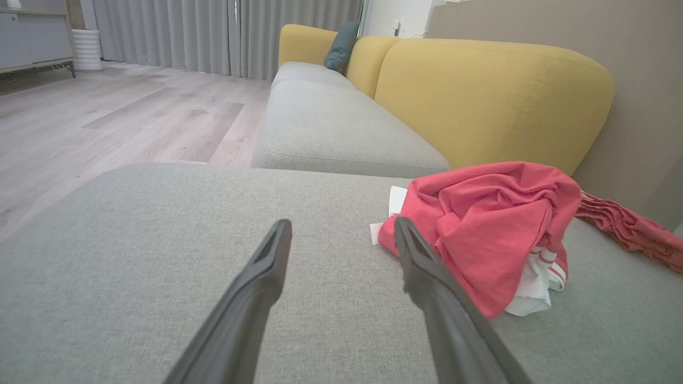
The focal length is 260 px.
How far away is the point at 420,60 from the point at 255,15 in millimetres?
2939

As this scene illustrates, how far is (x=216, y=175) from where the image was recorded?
0.41 m

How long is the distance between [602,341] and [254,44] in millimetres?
3932

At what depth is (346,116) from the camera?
87.2 centimetres

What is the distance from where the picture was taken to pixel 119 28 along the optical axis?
9.441 ft

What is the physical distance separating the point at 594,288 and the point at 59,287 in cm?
56.9

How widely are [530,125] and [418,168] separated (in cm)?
28.7

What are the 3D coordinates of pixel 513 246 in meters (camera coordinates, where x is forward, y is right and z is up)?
(0.227, 0.151, -0.038)

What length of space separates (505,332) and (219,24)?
12.995 ft

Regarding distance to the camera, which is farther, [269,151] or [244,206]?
[269,151]

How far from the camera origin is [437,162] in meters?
0.75

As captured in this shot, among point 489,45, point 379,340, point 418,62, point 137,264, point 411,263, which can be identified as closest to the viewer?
point 411,263

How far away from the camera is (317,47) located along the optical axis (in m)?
2.52

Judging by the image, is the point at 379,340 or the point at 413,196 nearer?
the point at 379,340

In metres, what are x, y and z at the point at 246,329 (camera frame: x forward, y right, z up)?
(0.064, -0.024, -0.032)

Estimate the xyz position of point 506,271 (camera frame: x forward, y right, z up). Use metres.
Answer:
(0.226, 0.145, -0.060)

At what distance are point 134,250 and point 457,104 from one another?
0.89 meters

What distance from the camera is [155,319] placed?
0.665 ft

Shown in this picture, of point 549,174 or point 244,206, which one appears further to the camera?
point 244,206

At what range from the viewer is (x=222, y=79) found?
305.2cm

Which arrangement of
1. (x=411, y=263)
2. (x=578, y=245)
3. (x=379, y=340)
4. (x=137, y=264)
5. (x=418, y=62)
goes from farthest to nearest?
(x=418, y=62), (x=578, y=245), (x=137, y=264), (x=379, y=340), (x=411, y=263)

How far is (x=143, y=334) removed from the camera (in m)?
0.19

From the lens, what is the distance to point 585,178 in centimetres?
73.0
